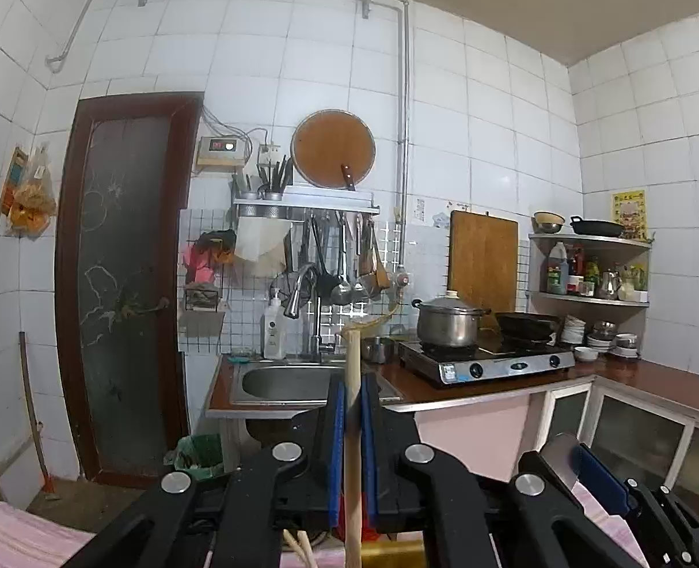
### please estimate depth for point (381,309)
1.56 meters

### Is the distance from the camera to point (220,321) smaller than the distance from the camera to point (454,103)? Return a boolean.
true

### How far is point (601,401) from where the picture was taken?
1.20 meters

